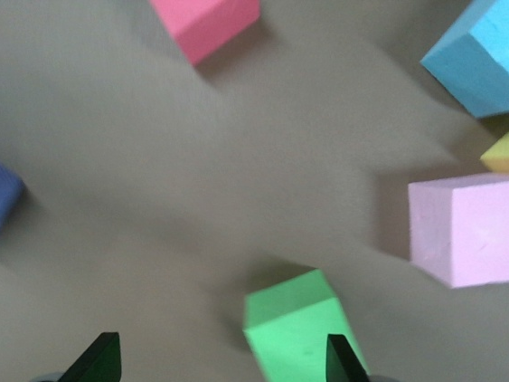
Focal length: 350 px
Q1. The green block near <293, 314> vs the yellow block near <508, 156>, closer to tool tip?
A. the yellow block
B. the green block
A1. B

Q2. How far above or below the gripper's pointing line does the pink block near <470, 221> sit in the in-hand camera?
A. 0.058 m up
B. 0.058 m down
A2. A

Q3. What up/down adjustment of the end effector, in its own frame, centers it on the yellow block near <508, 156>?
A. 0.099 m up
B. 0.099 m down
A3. A

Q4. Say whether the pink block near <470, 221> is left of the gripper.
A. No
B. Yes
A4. A

